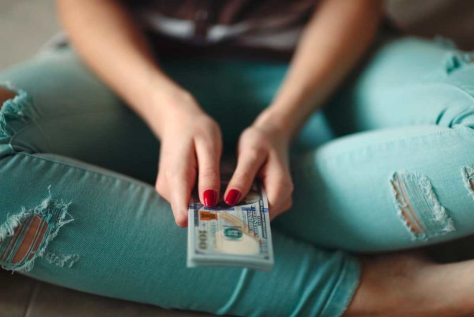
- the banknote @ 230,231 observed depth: 54.0 cm
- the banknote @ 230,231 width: 6.7 cm
